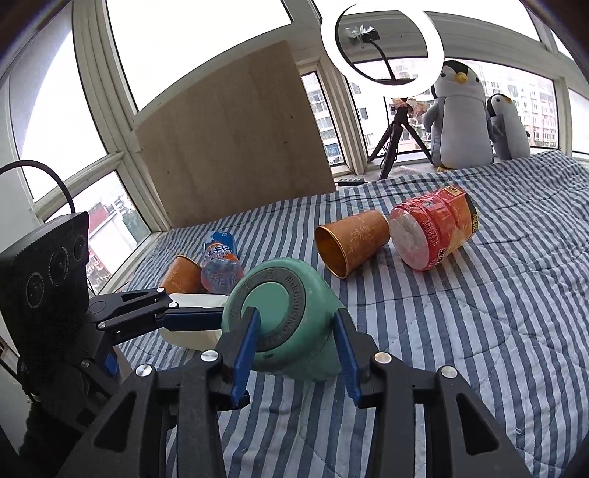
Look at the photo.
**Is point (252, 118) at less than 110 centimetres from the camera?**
yes

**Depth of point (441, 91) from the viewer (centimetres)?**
Around 34.9 centimetres.

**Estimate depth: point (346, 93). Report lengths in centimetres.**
Maybe 45.5 centimetres.

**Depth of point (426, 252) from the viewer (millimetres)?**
Estimated at 220 millimetres.

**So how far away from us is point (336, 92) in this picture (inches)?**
Depth: 17.6 inches.

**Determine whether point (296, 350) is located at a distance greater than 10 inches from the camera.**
no

